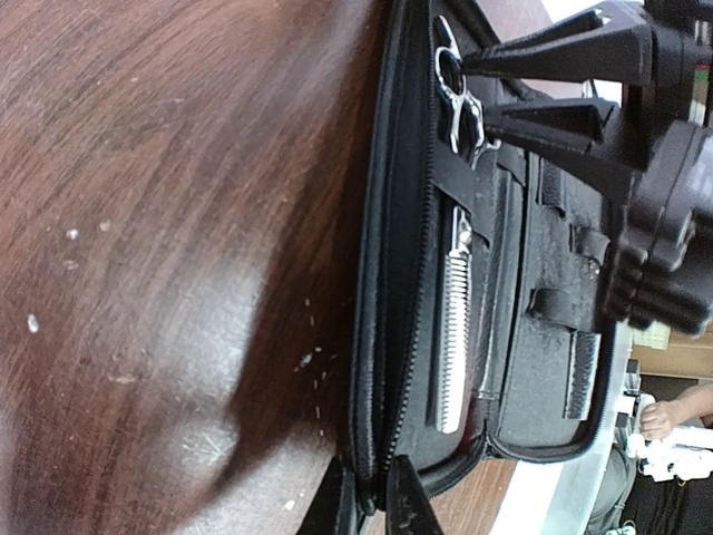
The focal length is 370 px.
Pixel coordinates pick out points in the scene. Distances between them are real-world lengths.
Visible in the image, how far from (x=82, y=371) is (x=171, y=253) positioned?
1.38 inches

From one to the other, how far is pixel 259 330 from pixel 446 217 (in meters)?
0.07

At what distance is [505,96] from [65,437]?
9.56 inches

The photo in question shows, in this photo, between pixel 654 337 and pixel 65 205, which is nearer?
pixel 65 205

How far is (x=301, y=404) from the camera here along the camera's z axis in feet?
0.35

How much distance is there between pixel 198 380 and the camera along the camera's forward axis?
0.281 feet

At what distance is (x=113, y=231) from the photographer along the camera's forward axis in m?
0.07

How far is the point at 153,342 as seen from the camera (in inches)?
3.07

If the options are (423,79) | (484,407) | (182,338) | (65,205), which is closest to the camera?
(65,205)

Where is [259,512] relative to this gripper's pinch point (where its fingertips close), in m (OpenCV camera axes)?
(-0.034, 0.018, 0.003)

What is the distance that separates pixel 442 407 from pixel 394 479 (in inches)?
1.99

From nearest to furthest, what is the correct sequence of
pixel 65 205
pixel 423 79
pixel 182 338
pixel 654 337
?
1. pixel 65 205
2. pixel 182 338
3. pixel 423 79
4. pixel 654 337

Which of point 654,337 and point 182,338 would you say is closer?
point 182,338

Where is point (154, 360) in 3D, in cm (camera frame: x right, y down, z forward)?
(-5.0, 1.9, 7.8)

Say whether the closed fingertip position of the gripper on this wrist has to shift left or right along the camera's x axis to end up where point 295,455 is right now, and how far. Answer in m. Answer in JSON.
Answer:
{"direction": "left", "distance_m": 0.023}

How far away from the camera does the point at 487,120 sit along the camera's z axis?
0.486 feet

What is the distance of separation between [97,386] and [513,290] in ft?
0.58

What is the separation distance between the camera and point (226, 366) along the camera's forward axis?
0.09 m

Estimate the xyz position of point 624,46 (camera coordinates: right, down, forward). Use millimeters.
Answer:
(81, -72, 82)

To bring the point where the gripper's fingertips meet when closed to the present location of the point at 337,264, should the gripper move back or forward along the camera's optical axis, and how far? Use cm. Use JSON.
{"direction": "forward", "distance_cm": 2.3}

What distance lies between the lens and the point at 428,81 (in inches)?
4.18

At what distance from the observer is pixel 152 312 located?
0.08 metres

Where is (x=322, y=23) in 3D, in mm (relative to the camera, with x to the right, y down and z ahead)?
(-15, -88, 109)

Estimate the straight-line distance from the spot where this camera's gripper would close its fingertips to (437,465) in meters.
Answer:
0.06

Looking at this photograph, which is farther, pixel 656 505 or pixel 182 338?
pixel 656 505

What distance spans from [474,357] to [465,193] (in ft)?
0.23

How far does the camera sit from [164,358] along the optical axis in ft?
0.26
